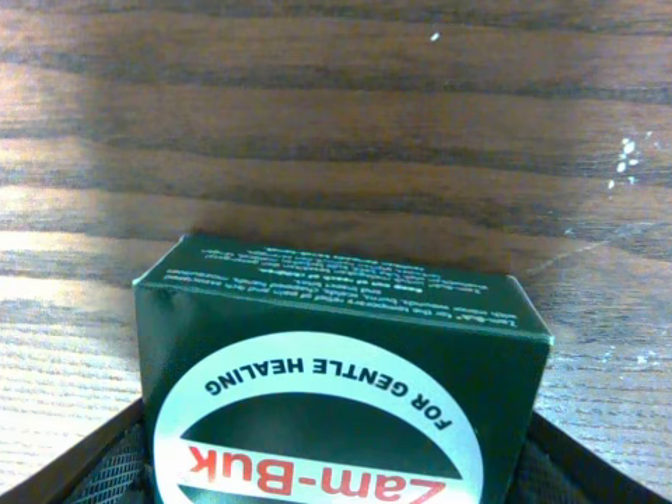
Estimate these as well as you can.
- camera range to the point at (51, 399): 4.3in
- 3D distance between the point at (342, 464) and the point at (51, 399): 3.2in
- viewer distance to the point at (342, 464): 2.9in
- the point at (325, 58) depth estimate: 3.1in
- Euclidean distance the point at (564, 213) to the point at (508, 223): 0.4in
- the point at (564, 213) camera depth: 3.4in
